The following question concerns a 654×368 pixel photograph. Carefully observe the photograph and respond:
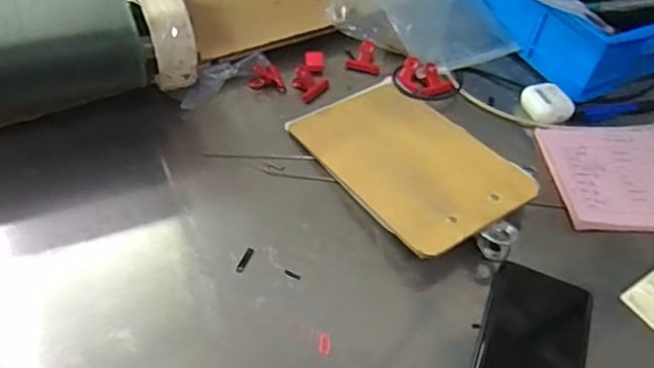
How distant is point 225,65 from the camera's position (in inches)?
24.03

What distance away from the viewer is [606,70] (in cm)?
61.6

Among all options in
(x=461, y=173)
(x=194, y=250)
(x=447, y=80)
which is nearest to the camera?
(x=194, y=250)

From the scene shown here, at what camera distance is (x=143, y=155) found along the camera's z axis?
1.973 feet

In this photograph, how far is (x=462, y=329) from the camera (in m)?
0.46

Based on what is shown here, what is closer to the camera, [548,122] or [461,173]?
[461,173]

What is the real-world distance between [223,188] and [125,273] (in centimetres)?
11.7

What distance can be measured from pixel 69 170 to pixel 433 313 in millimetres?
375

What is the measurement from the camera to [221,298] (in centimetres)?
46.0

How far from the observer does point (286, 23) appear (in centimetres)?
68.0

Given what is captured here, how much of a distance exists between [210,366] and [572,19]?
50.2 cm

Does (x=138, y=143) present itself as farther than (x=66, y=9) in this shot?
Yes

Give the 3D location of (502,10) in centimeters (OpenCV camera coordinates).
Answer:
(21.6, -21.5, 72.3)

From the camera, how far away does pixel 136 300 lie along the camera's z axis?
446 millimetres

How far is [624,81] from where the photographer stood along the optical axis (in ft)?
2.17

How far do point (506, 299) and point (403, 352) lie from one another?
9.9cm

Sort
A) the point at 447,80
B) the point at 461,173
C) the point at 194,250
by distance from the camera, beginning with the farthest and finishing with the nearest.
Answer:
the point at 447,80
the point at 461,173
the point at 194,250

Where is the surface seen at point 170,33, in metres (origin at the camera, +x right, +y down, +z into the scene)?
(-0.139, -0.134, 0.514)

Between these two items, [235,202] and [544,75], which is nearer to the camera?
[235,202]

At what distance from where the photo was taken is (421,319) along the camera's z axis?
18.23 inches

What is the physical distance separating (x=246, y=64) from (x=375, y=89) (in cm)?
14.1

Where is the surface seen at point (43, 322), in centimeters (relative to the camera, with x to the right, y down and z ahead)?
(-20.9, 10.2, 42.6)

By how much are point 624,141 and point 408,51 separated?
0.24 m
